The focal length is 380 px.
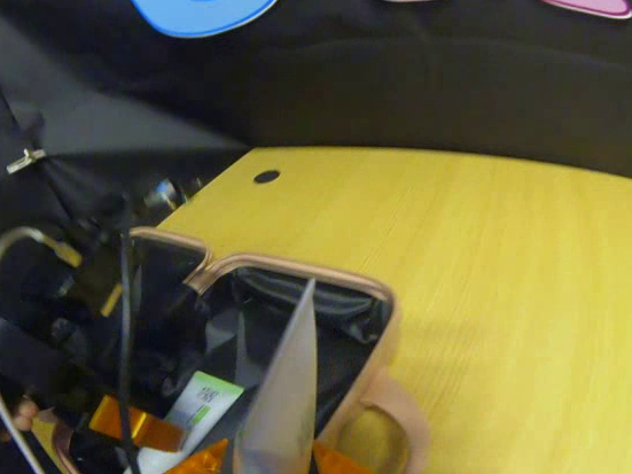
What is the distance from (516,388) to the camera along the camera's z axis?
276 millimetres

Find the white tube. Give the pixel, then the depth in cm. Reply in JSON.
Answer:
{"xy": [205, 405], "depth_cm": 29.7}

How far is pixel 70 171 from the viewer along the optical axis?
0.716m

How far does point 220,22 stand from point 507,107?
48.2 cm

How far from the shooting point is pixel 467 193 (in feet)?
1.713

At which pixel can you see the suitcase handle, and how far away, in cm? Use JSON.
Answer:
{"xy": [403, 424], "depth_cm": 26.8}

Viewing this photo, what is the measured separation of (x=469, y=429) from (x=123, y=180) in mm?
880

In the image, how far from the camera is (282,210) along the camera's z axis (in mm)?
642

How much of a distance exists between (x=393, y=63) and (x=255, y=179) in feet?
1.285

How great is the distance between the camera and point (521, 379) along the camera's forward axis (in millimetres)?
282

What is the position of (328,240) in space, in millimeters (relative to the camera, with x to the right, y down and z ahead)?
(19, 5, 539)

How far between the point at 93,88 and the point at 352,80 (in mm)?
572

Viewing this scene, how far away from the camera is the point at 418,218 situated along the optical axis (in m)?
0.512

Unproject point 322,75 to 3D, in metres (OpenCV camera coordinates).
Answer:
(0.022, -0.320, 0.585)

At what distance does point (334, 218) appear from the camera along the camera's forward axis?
578 millimetres

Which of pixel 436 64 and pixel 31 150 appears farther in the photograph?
pixel 31 150

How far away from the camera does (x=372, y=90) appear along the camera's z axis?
1.912ft

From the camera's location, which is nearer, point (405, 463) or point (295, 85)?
point (405, 463)

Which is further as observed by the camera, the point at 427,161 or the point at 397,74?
the point at 427,161
